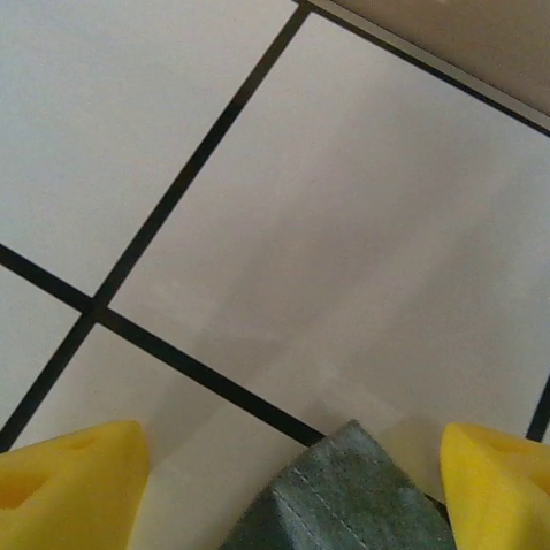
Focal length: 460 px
In this image, is the t-shirt located at 345,501 less than 27 millimeters from the tips of the fingers?
yes
